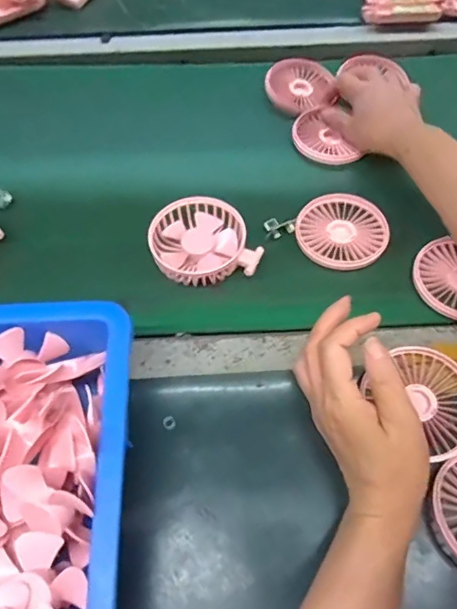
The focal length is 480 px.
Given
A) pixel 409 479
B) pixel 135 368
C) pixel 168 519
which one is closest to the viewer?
pixel 409 479

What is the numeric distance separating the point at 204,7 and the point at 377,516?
67.5 centimetres

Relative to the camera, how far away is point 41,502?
0.962 feet

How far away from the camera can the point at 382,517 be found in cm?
30.1

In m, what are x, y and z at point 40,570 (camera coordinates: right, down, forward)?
(-0.114, 0.161, 0.294)

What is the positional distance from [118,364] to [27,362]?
7.9 centimetres

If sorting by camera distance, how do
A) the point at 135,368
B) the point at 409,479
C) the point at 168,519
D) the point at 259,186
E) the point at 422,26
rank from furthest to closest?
the point at 422,26 > the point at 259,186 > the point at 135,368 > the point at 168,519 > the point at 409,479

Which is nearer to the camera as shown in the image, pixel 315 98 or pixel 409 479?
pixel 409 479

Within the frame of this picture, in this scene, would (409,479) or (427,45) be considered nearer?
(409,479)

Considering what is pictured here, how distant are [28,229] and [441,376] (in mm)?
419

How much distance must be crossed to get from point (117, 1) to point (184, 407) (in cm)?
60.2

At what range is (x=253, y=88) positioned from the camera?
0.613 meters

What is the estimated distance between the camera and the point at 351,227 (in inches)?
18.95

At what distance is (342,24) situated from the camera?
0.642 m

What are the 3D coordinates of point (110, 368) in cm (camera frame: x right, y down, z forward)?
(-8.1, 4.4, 33.2)

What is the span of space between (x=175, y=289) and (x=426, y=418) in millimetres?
245

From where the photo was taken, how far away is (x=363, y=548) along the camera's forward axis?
0.300m

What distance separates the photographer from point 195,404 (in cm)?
39.4

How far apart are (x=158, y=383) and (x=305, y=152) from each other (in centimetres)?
30.3

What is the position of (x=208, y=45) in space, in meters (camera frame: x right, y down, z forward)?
(-0.027, -0.345, 0.645)

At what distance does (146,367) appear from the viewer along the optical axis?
411 mm

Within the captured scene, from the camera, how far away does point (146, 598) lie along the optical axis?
1.098 ft
